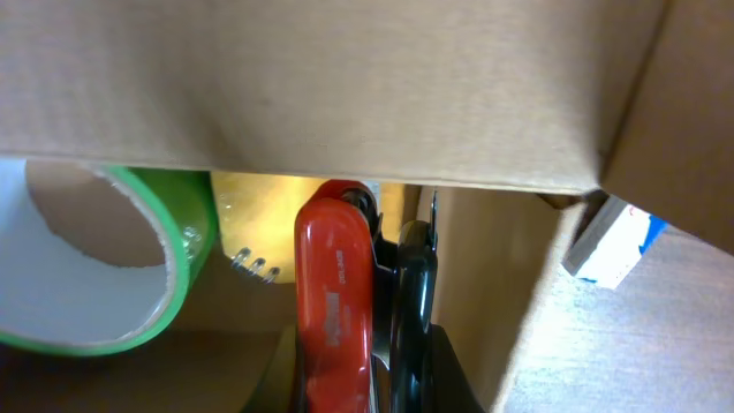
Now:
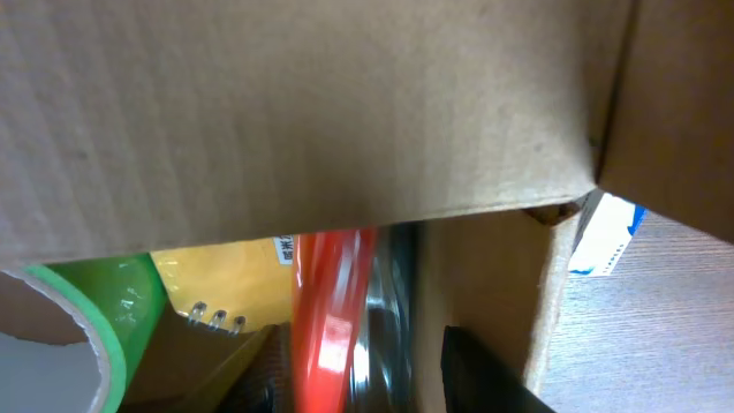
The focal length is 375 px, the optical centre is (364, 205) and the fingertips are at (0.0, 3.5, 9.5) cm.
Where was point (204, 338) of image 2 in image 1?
[242, 282]
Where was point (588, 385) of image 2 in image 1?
[577, 391]
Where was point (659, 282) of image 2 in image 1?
[659, 304]
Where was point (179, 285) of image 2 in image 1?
[231, 230]
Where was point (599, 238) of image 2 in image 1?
[611, 250]
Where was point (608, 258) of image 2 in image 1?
[617, 272]
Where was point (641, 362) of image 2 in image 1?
[630, 378]
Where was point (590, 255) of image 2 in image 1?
[600, 266]
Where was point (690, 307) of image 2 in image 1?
[685, 334]
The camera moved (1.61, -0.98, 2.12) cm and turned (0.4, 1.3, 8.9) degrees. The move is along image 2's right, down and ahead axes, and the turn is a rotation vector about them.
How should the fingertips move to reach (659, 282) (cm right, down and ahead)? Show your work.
Match in image 1: (659, 304)
Lens distortion: small
Without the rotation = (659, 304) rotated by (-0.4, -1.3, -8.9) degrees = (658, 260)
Parallax in y = 260 - 282 = -22 px
Pixels from centre = 260 - 205 = 55 px
Depth = (focal length * move down - pixels from centre * move ahead) / parallax = (375 * (-0.98) - 55 * 2.12) / (-22) = (-367.5 - 116.6) / (-22) = -484.1 / (-22) = 22.0 cm
Right of the camera ~ 17.6 cm
Down from the camera ~ 4.6 cm
Offset = (right, down, depth) - fingertips = (17.6, 4.6, 22.0) - (0.0, 3.5, 9.5) = (17.6, 1.1, 12.5) cm
Is that point where the fingertips would close? no
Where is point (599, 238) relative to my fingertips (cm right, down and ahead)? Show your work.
Match in image 1: (611, 250)
Lens distortion: small
Without the rotation = (611, 250) rotated by (-0.4, -1.3, -8.9) degrees = (603, 214)
Parallax in y = 214 - 238 = -24 px
Pixels from centre = 214 - 205 = 9 px
Depth = (focal length * move down - pixels from centre * move ahead) / parallax = (375 * (-0.98) - 9 * 2.12) / (-24) = (-367.5 - 19.08) / (-24) = -386.58 / (-24) = 16.1 cm
Right of the camera = (x - centre x) * depth / focal length = (599 - 364) * 16.1 / 375 = 10.1 cm
Down from the camera = (y - centre y) * depth / focal length = (238 - 205) * 16.1 / 375 = 1.4 cm
Offset = (right, down, depth) - fingertips = (10.1, 1.4, 16.1) - (0.0, 3.5, 9.5) = (10.1, -2.1, 6.6) cm
Is that point where the fingertips would close? no
